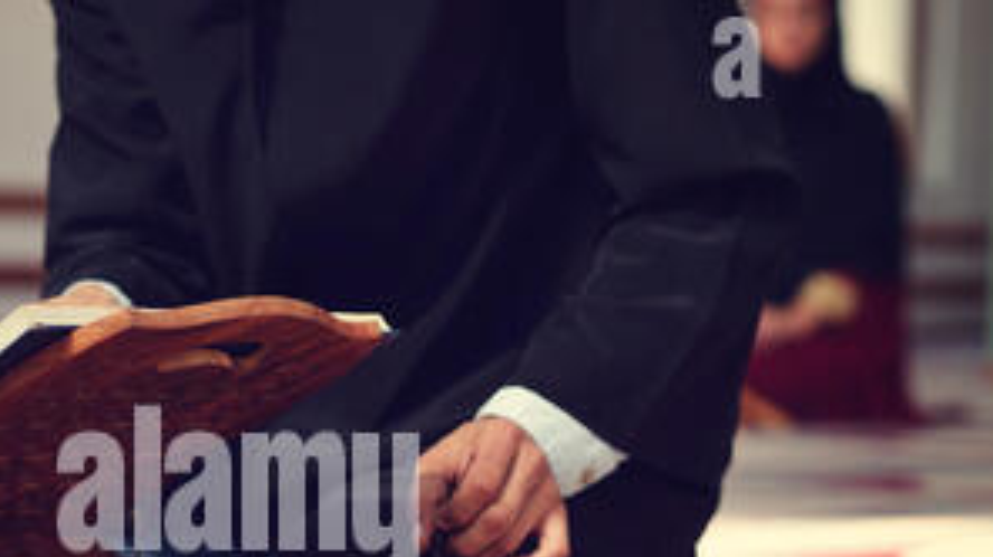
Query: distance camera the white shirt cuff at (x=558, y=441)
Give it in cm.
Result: 229.1 cm or so.
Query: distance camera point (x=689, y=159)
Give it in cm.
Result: 233.1 cm or so.
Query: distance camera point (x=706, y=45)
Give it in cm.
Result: 234.4 cm or so.
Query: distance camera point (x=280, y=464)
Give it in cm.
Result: 239.1 cm or so.
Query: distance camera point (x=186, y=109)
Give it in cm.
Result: 248.1 cm or so.
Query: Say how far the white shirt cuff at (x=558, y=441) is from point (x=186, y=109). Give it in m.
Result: Estimated: 0.357 m.
